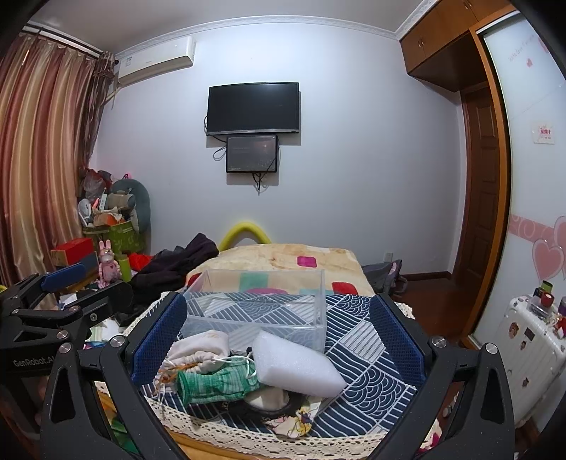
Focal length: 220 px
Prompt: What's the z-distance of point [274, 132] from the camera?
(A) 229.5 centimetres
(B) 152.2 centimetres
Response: (B) 152.2 centimetres

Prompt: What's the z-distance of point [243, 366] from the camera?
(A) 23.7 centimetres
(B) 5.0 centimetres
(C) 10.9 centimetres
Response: (A) 23.7 centimetres

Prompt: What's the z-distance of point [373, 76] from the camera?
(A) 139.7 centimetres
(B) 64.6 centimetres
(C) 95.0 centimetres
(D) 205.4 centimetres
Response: (A) 139.7 centimetres

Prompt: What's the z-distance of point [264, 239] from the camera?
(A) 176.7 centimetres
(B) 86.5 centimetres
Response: (A) 176.7 centimetres

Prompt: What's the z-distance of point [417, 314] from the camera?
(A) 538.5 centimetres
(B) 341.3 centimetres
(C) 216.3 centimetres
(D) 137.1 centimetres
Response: (D) 137.1 centimetres

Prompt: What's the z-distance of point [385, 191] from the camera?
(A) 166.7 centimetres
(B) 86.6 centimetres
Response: (A) 166.7 centimetres

